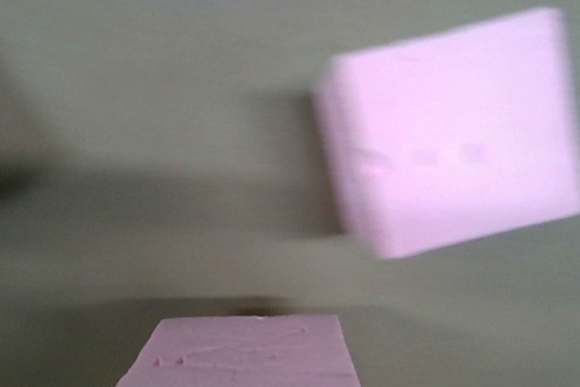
Operator: The pink block at (452, 142) — depth in centimeters? Round it. Digits only.
Robot: 14
Operator: Compute the real length of the pink block at (452, 142). Use centimeters. Round it. Digits only.
Robot: 9
Operator: The pink block at (452, 142): how wide in centimeters? Round it. Digits only.
Robot: 6
